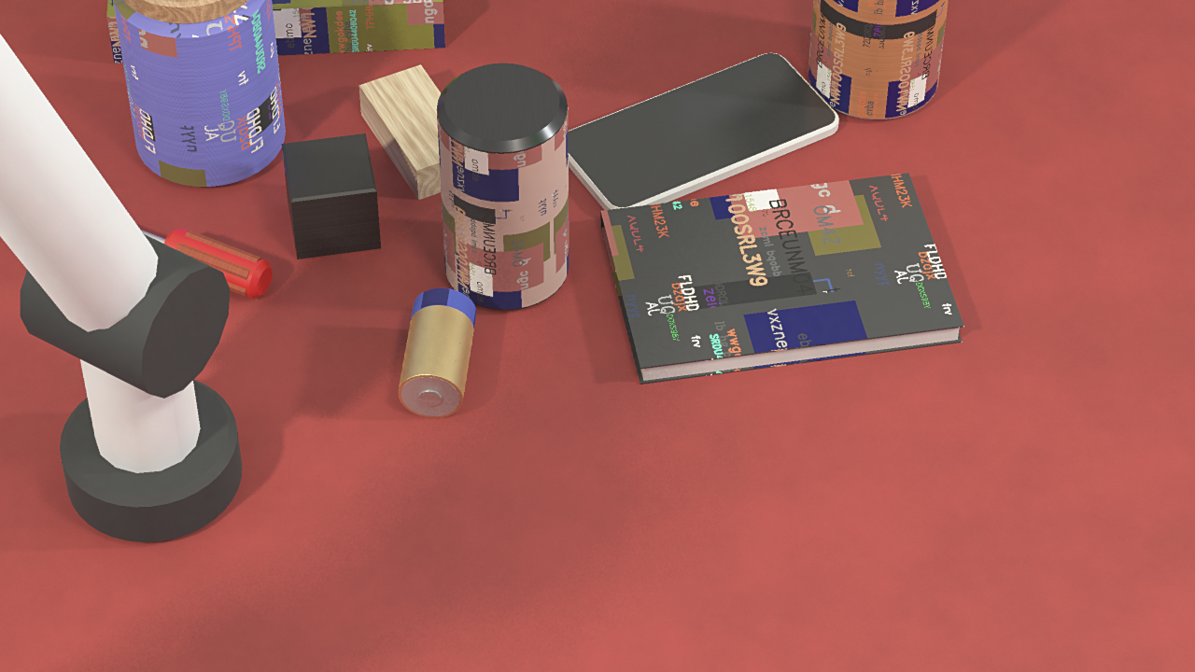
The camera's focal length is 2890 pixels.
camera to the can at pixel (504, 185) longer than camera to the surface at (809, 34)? Nope
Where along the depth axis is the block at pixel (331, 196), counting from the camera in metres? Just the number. 1.51
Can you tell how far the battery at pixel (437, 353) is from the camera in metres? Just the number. 1.45
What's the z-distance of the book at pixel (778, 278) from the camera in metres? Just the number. 1.52
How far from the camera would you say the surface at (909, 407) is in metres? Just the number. 1.47
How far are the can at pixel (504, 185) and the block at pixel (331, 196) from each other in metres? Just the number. 0.11
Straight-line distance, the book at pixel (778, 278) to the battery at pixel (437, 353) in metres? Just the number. 0.19
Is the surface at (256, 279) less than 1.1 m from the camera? Nope
